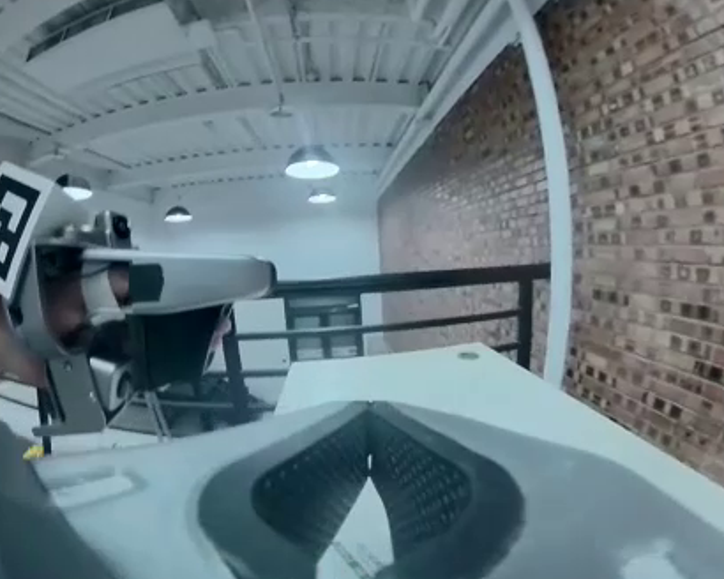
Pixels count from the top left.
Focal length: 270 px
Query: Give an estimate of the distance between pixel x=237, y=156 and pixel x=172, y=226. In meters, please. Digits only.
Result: 2.50
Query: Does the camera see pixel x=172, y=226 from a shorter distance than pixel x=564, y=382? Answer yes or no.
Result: No
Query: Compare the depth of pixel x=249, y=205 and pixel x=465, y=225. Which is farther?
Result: pixel x=249, y=205
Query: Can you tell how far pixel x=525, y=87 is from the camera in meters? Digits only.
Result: 1.17
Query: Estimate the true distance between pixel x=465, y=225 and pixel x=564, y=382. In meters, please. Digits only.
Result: 1.52
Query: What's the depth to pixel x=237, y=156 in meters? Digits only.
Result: 4.25
